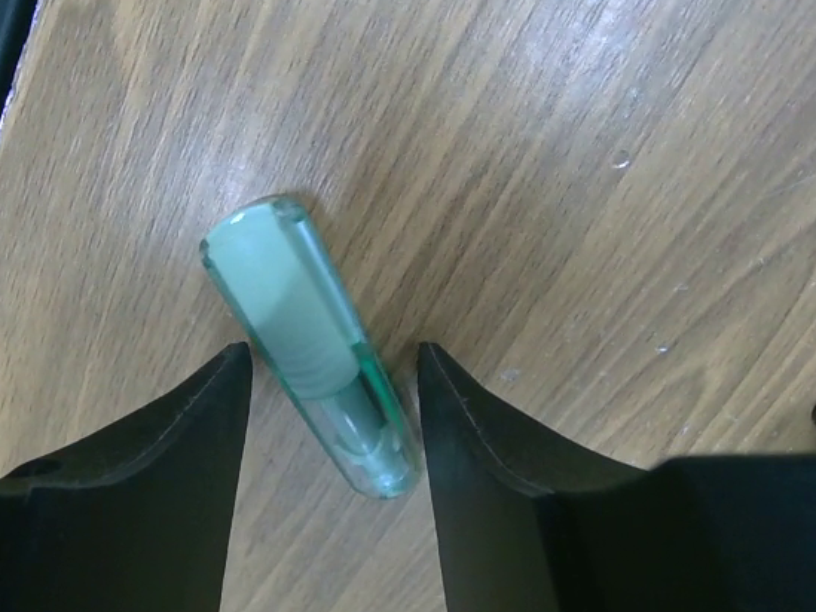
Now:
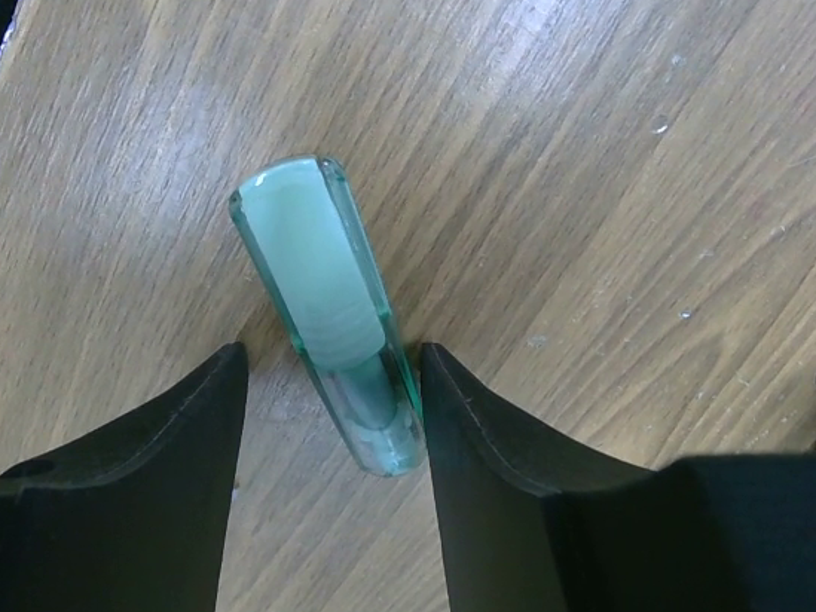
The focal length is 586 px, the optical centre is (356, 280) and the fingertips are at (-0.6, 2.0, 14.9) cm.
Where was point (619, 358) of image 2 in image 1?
[595, 392]
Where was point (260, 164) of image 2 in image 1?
[235, 206]
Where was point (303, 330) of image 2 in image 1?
[280, 363]
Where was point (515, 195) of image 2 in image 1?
[478, 232]
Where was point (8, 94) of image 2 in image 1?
[11, 151]
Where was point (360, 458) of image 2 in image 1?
[351, 482]
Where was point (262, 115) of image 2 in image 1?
[233, 161]
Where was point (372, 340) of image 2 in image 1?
[345, 372]
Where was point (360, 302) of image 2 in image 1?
[328, 338]
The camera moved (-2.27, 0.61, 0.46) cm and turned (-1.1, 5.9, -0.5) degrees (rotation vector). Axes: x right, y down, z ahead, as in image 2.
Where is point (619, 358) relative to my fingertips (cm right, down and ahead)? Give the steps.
Same point in image 1: (595, 392)
Lens distortion: small
With the camera's turn undone = (595, 392) rotated by (1.1, -5.9, 0.5) degrees = (526, 378)
Shift in x = 526 - 619 = -93 px
Pixels from centre = 526 - 356 = 170 px
Depth = (focal length * move right - pixels from centre * move ahead) / shift = (586 * (-2.27) - 170 * 0.46) / (-93) = (-1330.22 - 78.2) / (-93) = -1408.42 / (-93) = 15.1 cm
Right of the camera = (x - centre x) * depth / focal length = (619 - 356) * 15.1 / 586 = 6.8 cm
Down from the camera = (y - centre y) * depth / focal length = (358 - 280) * 15.1 / 586 = 2.0 cm
From the fingertips = (right, down, depth) - fingertips = (6.8, 2.0, 15.1) - (-0.6, 2.0, 14.9) = (7.4, 0.0, 0.2) cm
Is that point where the fingertips would close? no
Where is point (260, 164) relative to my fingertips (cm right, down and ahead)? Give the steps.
Same point in image 1: (235, 206)
Lens distortion: small
With the camera's turn undone = (235, 206) rotated by (1.1, -5.9, 0.5) degrees = (171, 191)
Shift in x = 171 - 260 = -89 px
Pixels from centre = 171 - 356 = -185 px
Depth = (focal length * move right - pixels from centre * move ahead) / shift = (586 * (-2.27) - (-185) * 0.46) / (-89) = (-1330.22 - (-85.1)) / (-89) = -1245.12 / (-89) = 14.0 cm
Right of the camera = (x - centre x) * depth / focal length = (260 - 356) * 14.0 / 586 = -2.3 cm
Down from the camera = (y - centre y) * depth / focal length = (164 - 280) * 14.0 / 586 = -2.8 cm
From the fingertips = (right, down, depth) - fingertips = (-2.3, -2.8, 14.0) - (-0.6, 2.0, 14.9) = (-1.7, -4.8, -0.9) cm
Is that point where the fingertips would close? no
